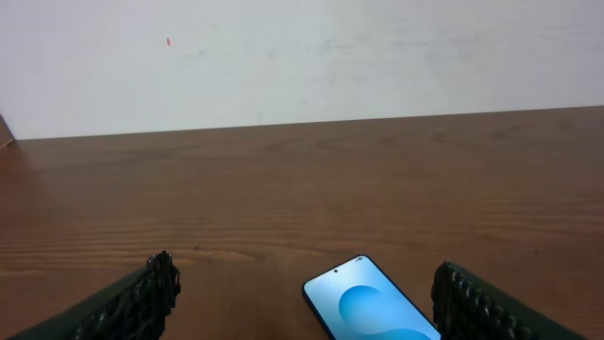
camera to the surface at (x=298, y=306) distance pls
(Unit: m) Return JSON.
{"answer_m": 0.269}

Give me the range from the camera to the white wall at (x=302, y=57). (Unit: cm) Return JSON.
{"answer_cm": 55.5}

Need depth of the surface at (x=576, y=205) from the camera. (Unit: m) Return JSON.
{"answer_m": 0.366}

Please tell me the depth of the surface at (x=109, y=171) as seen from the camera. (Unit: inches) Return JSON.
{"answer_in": 19.3}

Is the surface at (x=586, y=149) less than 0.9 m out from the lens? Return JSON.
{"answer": true}

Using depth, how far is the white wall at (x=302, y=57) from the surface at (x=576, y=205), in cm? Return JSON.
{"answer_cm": 45.5}

